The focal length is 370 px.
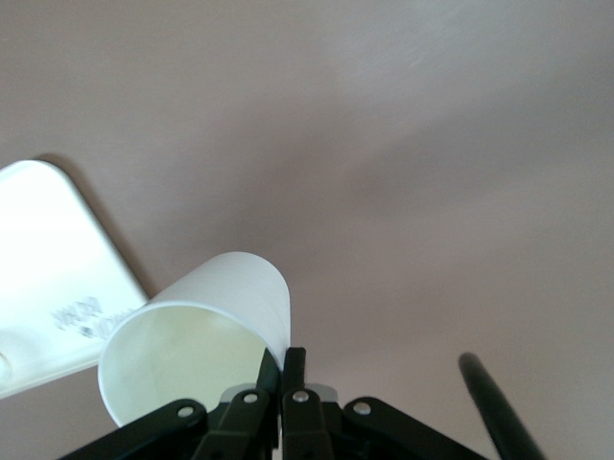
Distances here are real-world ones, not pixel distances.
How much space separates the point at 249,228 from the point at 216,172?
61 millimetres

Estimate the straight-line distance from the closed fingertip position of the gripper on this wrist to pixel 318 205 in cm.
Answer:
19.8

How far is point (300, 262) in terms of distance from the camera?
1.198 feet

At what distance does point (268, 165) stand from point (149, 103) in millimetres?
116

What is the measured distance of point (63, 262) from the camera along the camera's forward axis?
0.382 meters

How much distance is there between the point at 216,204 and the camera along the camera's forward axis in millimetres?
351

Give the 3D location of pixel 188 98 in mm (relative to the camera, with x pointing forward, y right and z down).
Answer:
(317, -104, -115)

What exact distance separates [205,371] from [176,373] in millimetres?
17

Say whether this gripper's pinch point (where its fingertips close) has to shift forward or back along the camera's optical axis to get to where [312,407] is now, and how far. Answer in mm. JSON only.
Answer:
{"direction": "back", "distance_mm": 53}

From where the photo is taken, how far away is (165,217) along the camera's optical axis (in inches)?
14.17

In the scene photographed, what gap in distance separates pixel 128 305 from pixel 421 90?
35.7 centimetres

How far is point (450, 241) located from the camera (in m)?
0.344

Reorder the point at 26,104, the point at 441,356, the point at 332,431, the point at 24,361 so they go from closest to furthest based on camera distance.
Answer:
the point at 332,431, the point at 26,104, the point at 441,356, the point at 24,361

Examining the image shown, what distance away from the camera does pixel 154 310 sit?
0.179 meters

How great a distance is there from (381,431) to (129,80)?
33.4cm

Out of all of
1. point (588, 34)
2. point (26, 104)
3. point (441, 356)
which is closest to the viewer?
point (588, 34)

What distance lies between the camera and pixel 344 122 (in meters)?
0.314

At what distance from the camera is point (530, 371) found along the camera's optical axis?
0.387m

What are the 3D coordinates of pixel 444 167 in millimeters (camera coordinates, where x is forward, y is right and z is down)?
(320, 117, -56)

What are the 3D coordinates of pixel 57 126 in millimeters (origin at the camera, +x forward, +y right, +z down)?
(336, -231, -96)

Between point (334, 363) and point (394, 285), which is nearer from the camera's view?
point (394, 285)

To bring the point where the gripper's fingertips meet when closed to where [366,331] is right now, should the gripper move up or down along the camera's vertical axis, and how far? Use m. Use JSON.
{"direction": "down", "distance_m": 0.044}

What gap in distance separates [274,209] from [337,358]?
180 millimetres

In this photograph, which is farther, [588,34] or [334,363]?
[334,363]

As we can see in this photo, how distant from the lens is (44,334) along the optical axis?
0.421 meters

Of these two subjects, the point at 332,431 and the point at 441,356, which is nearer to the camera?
the point at 332,431

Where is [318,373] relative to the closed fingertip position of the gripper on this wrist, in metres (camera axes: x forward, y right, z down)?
(0.249, 0.022, 0.099)
